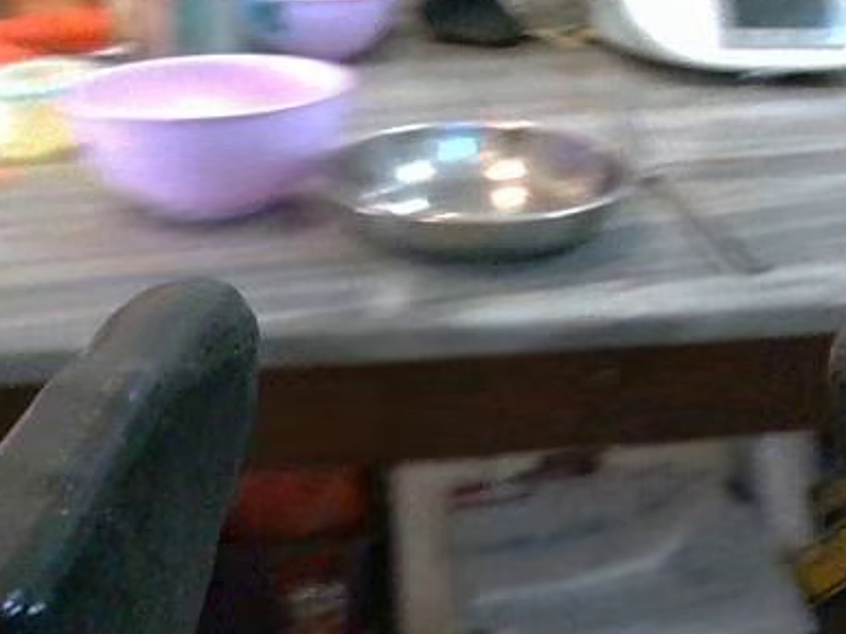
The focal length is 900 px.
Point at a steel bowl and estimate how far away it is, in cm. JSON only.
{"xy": [448, 189], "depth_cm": 48.6}
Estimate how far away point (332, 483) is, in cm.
100.4
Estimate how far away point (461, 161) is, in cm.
50.3
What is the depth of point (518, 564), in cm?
87.4
